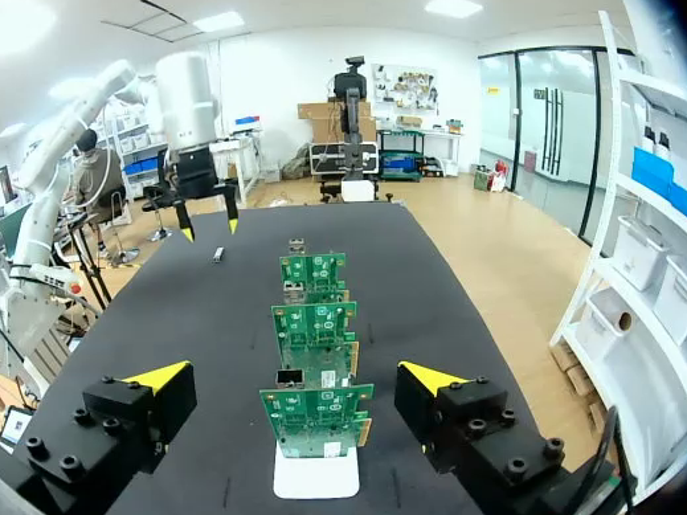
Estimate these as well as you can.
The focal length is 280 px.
Q1. Out of the spot at (407, 103) and the spot at (258, 36), which is closer in?
A1. spot at (258, 36)

Q2. The spot at (430, 482) — depth? (in m) No need to be exact.
A2. 0.2

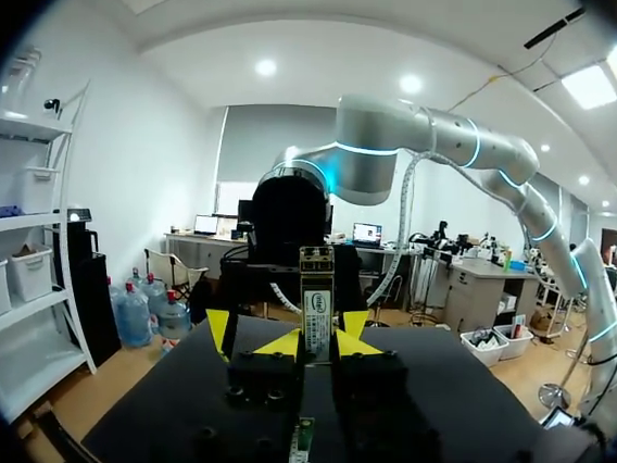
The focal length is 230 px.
Q3. Out of the spot at (412, 268) and the spot at (329, 393), which is closer in?
A3. spot at (329, 393)

Q4. The spot at (501, 210) — depth? (in m) No need to be exact.
A4. 2.4

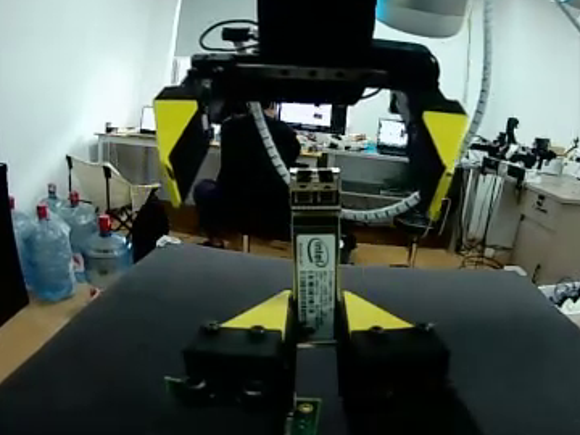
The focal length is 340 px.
Q5. Out of the spot at (145, 236) and the spot at (530, 92), which is closer in?
A5. spot at (145, 236)

Q6. The spot at (443, 134) — depth? (in m) No need to be exact.
A6. 0.1

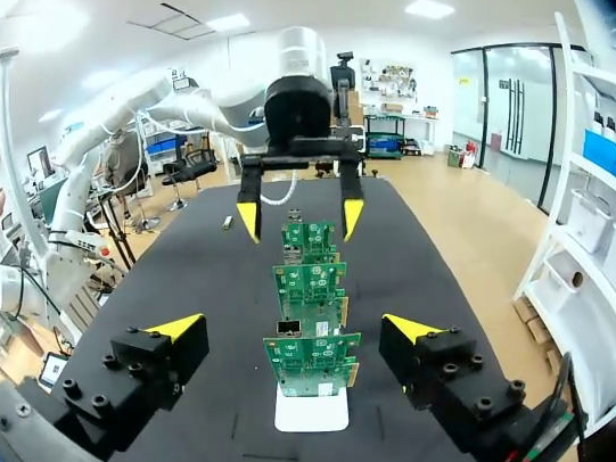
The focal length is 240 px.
Q7. Out of the spot at (354, 114) and the spot at (326, 147), which is closer in?
A7. spot at (326, 147)

Q8. The spot at (482, 96) — depth? (in m) No need to be exact.
A8. 2.9

